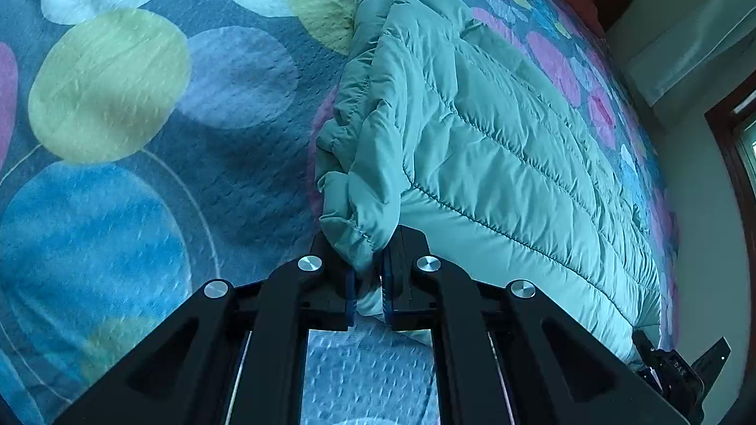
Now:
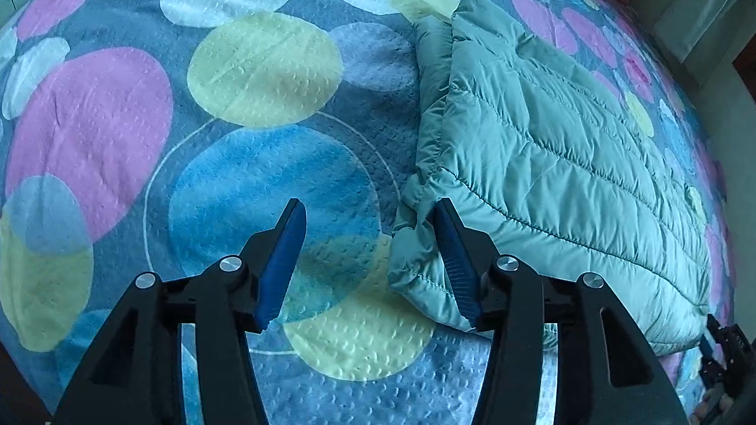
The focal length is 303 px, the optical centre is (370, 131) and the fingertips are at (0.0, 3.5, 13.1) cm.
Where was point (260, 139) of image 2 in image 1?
[75, 178]
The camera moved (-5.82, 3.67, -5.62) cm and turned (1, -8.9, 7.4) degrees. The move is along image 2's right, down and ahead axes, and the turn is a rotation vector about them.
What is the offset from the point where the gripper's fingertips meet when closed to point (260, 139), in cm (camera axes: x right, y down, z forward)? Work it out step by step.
In image 1: (75, 178)
Lens distortion: too large to triangulate
Depth by eye ≈ 16.5 cm
Right of the camera ≈ -6.3 cm
Down from the camera ≈ 0.4 cm
Offset = (right, down, depth) - fingertips = (-6.3, 0.4, 16.5) - (0.0, 3.5, 13.1) = (-6.3, -3.1, 3.4) cm
Would closing now pinch that exact spot? no
